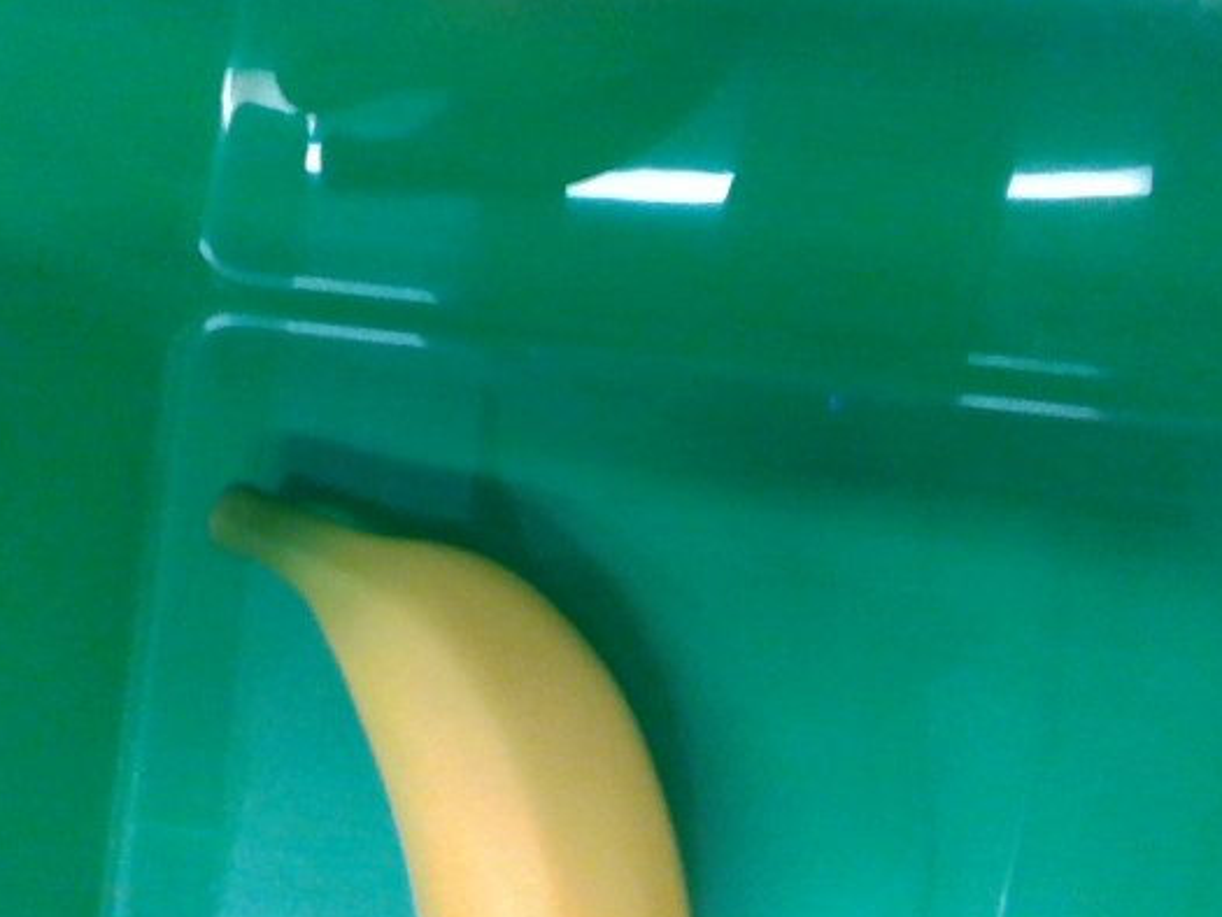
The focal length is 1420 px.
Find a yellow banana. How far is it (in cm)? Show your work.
Pixel: (515, 797)
Edges: (385, 789), (614, 686)
Size in the image = √((614 − 385)² + (789 − 686)²) = 251 px
Real size ≈ 3.6 cm
Depth = focal length × real size / size in the image = 1420 × 3.6 / 251 = 20.4 cm
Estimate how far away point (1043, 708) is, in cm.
22.1
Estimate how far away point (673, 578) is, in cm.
22.3
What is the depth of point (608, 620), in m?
0.22
